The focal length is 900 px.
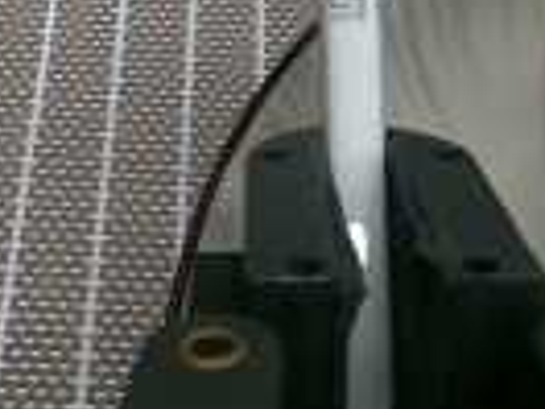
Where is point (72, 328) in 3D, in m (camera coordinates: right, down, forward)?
(-0.030, 0.019, 0.137)

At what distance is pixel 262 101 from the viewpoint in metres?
0.099

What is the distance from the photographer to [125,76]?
0.158 metres

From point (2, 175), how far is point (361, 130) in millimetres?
76

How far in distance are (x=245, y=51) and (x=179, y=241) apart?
0.040 meters

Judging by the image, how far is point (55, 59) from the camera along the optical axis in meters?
0.159

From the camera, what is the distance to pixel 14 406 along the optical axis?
13.1cm

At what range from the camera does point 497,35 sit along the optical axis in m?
0.145

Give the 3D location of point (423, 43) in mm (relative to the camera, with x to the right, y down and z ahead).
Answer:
(24, -25, 138)

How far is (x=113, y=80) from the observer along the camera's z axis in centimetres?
15.8

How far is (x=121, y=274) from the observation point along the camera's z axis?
142mm

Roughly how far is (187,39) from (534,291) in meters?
0.103

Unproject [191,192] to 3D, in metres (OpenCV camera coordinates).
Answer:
(-0.013, -0.002, 0.150)

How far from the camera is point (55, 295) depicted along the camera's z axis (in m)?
0.139

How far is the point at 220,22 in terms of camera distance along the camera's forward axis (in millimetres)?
166
